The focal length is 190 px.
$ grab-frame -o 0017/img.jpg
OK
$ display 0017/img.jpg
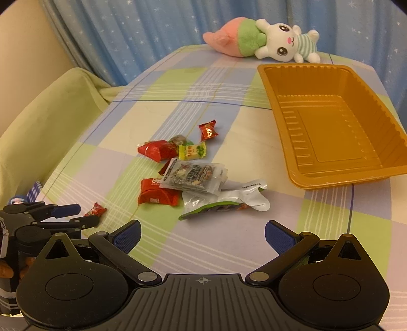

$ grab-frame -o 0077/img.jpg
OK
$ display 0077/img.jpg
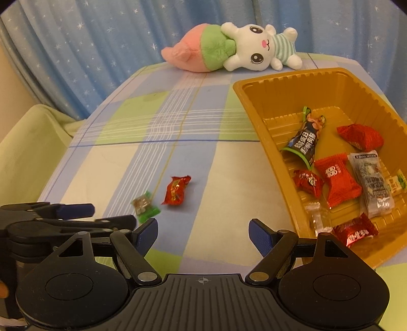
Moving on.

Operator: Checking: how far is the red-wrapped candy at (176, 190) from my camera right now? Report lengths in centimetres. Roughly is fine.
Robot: 23 cm
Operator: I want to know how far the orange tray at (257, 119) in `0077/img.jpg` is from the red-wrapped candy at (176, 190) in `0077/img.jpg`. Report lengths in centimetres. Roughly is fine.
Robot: 12 cm
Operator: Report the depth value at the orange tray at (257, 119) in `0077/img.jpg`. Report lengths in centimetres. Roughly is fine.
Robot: 20 cm
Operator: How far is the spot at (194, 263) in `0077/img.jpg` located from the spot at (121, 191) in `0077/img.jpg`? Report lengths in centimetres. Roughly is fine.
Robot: 16 cm
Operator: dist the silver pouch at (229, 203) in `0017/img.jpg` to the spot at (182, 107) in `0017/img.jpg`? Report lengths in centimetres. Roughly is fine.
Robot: 27 cm
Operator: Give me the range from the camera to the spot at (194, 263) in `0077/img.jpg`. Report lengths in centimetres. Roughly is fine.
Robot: 19 cm
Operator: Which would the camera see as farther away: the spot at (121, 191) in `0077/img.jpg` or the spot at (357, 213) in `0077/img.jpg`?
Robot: the spot at (121, 191) in `0077/img.jpg`
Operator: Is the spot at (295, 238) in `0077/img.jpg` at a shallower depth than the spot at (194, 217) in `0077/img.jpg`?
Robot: yes
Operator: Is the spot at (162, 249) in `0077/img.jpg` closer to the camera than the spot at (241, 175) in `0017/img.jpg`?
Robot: yes
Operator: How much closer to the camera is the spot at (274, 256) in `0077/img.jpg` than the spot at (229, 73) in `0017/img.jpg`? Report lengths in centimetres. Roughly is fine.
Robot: 38 cm
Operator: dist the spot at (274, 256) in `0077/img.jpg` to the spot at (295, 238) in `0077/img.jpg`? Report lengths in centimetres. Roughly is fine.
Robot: 2 cm
